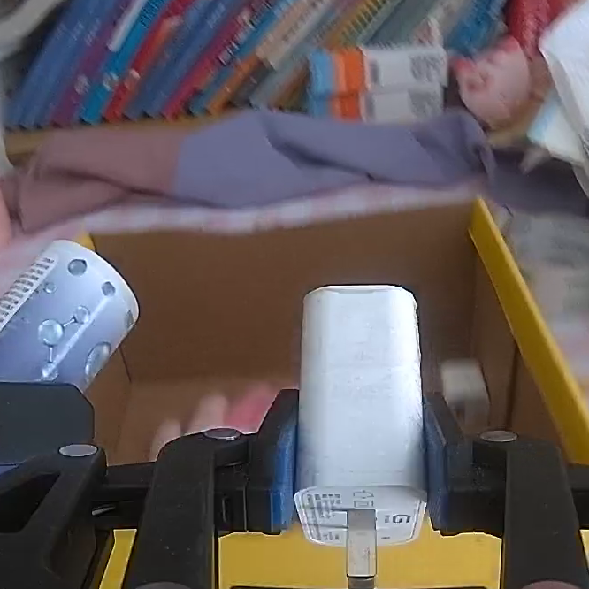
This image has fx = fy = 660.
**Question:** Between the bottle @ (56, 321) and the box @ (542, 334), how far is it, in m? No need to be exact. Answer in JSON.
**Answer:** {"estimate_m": 0.19}

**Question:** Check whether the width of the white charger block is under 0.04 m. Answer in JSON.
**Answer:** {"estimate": true}

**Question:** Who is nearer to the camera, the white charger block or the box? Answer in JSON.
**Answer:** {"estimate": "white charger block"}

